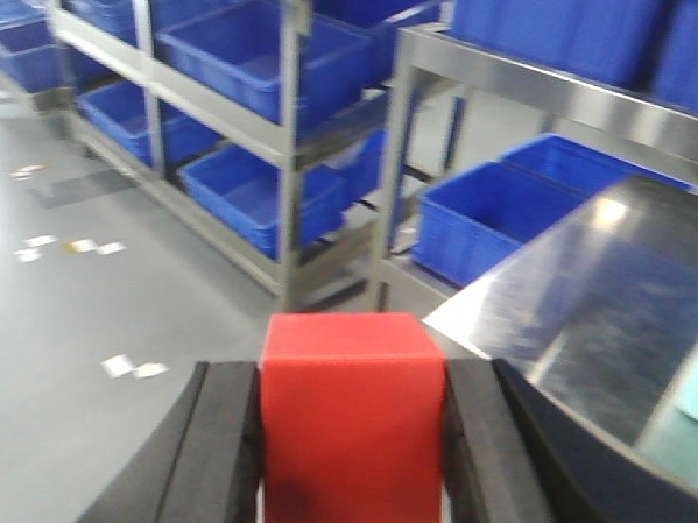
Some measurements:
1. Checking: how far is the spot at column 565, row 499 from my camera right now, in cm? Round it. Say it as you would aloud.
Seven centimetres
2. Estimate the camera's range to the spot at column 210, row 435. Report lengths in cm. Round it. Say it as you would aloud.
Nine centimetres
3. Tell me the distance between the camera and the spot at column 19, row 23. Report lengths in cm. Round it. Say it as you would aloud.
Two hundred thirty-eight centimetres
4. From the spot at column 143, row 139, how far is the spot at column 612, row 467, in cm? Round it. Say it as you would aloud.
Two hundred centimetres
